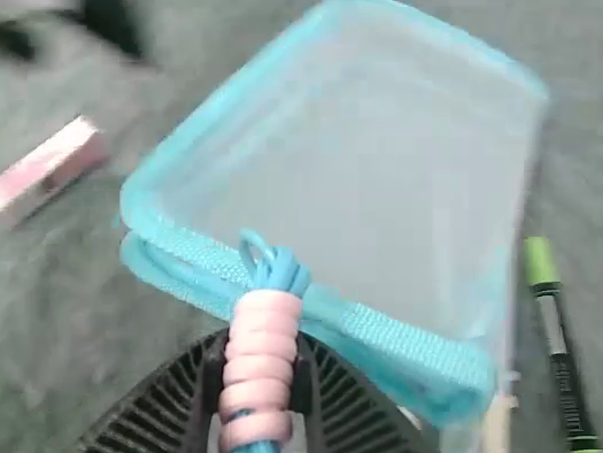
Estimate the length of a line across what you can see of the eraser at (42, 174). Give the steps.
Real size ≈ 2.5 cm
Opposite edges: (28, 154), (56, 193)
Size in the image = √((56 - 28)² + (193 - 154)²) = 48 px
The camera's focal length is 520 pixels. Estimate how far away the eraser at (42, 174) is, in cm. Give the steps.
Distance = focal length · real size / size in the image = 520 · 2.5 / 48 = 27.1 cm
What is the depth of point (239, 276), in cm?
16.3
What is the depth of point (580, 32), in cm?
32.0
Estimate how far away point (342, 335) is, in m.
0.162
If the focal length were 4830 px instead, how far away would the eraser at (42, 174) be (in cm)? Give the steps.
Distance = focal length · real size / size in the image = 4830 · 2.5 / 48 = 251.6 cm
